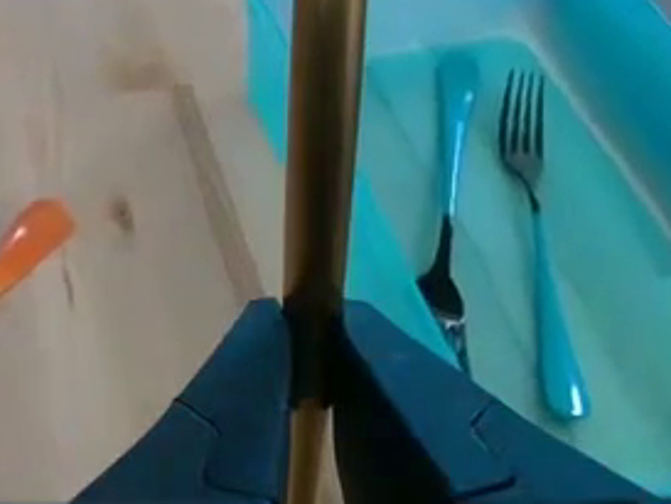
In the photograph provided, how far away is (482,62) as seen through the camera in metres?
0.428

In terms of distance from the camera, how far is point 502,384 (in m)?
0.331

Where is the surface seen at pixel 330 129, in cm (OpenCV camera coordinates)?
(-0.1, -1.4, 9.0)

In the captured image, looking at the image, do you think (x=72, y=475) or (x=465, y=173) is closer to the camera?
(x=72, y=475)

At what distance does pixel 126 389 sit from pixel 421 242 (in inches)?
5.65

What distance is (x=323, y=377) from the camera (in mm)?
101

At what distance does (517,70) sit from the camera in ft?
1.403

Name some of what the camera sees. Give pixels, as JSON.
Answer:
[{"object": "gold utensil", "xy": [323, 40]}]

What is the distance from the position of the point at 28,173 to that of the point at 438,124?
0.197 metres

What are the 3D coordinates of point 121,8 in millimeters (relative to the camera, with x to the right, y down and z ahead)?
(-109, -124, 393)

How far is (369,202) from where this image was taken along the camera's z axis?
290 mm

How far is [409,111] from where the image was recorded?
1.314 ft

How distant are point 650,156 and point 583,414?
0.478ft

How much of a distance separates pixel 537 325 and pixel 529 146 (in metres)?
0.098

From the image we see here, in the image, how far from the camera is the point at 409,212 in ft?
1.202

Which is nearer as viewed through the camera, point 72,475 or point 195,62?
point 72,475

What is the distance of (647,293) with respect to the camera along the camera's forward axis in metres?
0.374
